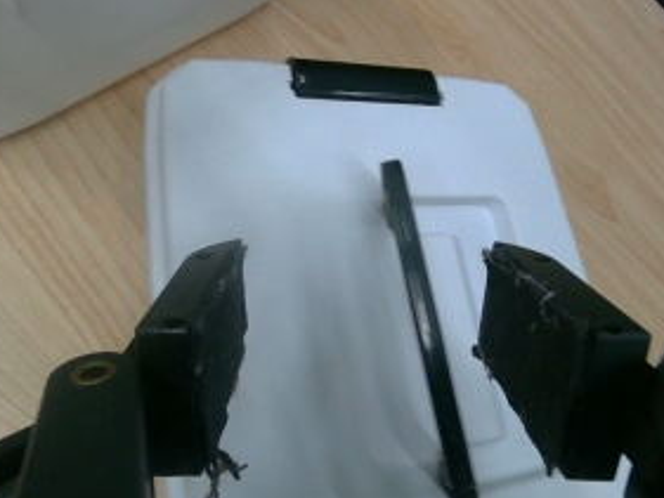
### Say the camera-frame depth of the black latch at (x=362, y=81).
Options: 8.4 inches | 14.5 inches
8.4 inches

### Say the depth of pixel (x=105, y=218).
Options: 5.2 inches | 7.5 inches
7.5 inches

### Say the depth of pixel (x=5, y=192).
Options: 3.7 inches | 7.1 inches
7.1 inches

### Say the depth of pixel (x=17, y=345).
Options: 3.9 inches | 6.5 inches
6.5 inches

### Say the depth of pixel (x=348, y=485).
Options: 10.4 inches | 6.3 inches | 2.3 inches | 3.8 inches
6.3 inches

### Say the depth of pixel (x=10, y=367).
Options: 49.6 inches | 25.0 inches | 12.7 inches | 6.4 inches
6.4 inches

